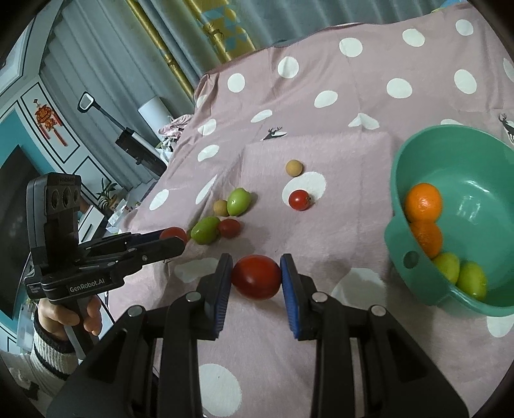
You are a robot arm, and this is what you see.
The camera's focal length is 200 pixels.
Question: One person says the green mango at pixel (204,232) is left of the orange at pixel (423,201) in the camera view; another says right. Which word did the mistaken person use: right or left?
Answer: Right.

Question: From the camera's view, to catch the orange at pixel (423,201) before it topples sideways into the green mango, put the support on its right or left side?
Answer: Left.

